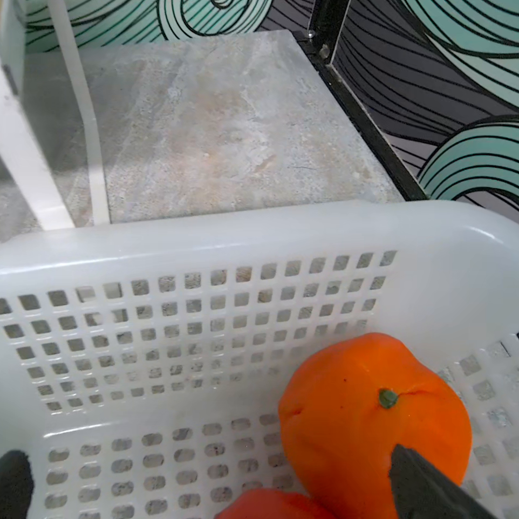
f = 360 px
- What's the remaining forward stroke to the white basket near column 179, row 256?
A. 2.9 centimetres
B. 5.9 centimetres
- B
